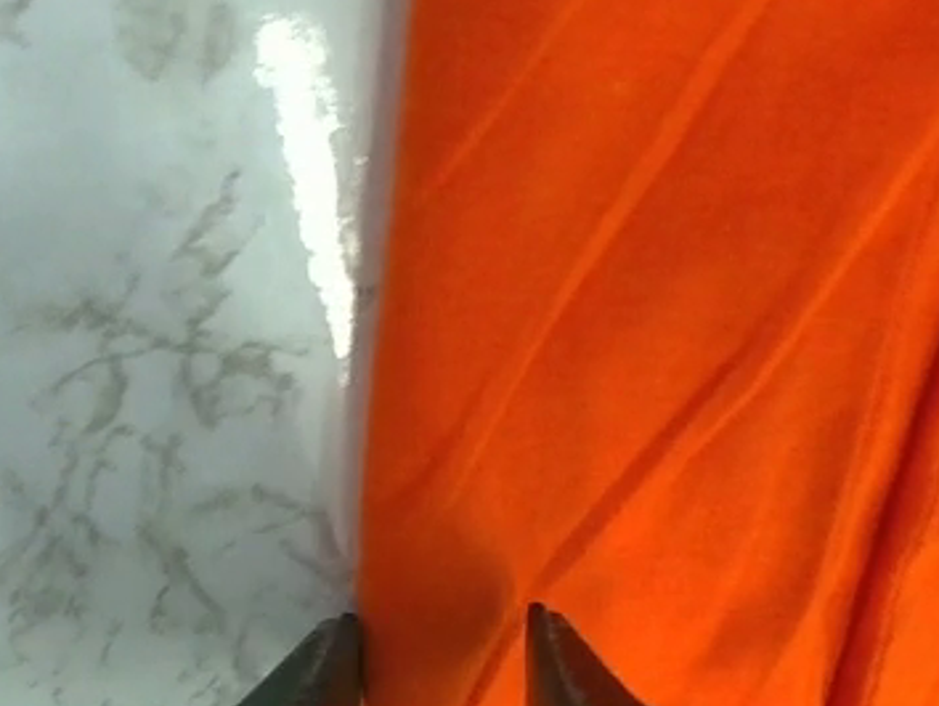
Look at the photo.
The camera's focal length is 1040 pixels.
Is the orange cloth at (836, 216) inside 40 millimetres of the manipulator's finger tips? no
